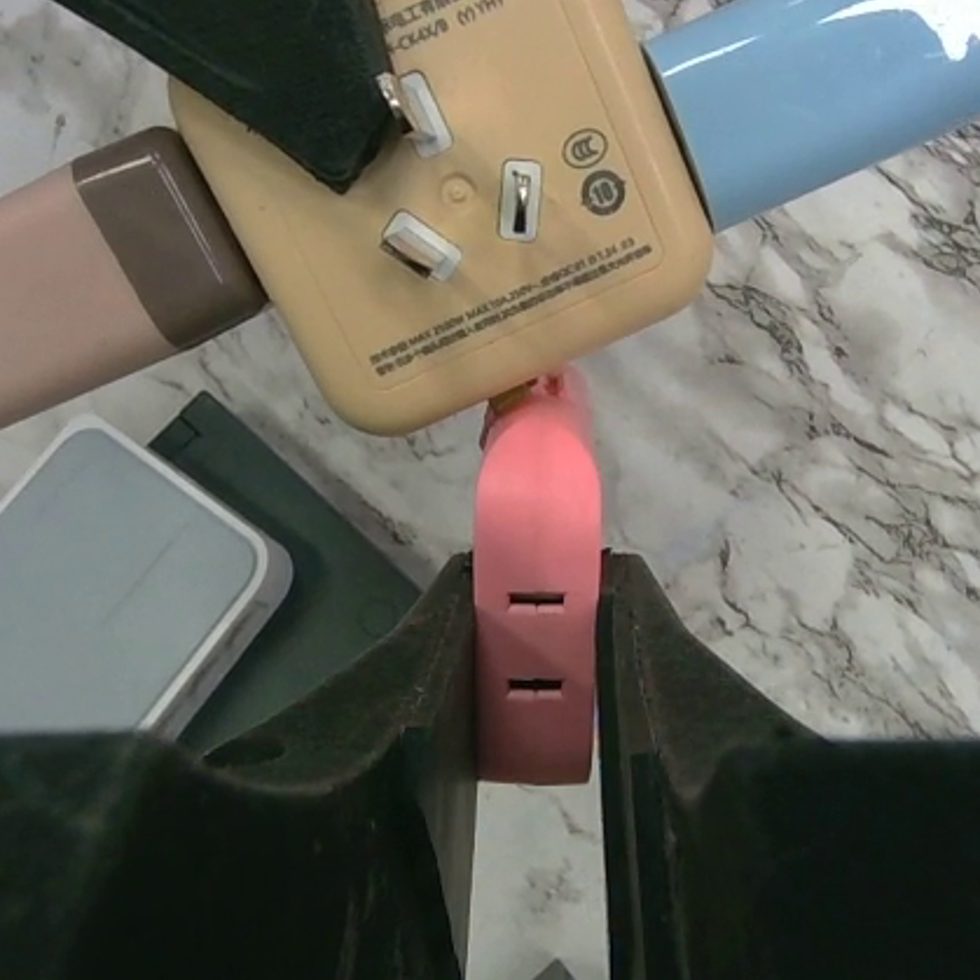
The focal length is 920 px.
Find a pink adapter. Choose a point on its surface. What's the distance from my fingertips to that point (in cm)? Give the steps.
Where the fingertips would meet: at (558, 576), depth ≈ 14.9 cm
Pink adapter: at (536, 529), depth ≈ 11.6 cm
Ahead = object depth − fingertip depth = 11.6 − 14.9 = -3.3 cm
Right of the fingertips ≈ -0.1 cm
Down from the fingertips ≈ -1.0 cm
Distance = √(ahead² + right² + down²) = √((-3.3)² + (-0.1)² + (-1.0)²) = 3.4 cm
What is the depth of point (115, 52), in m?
0.325
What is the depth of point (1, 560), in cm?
23.1
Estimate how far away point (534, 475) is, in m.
0.117
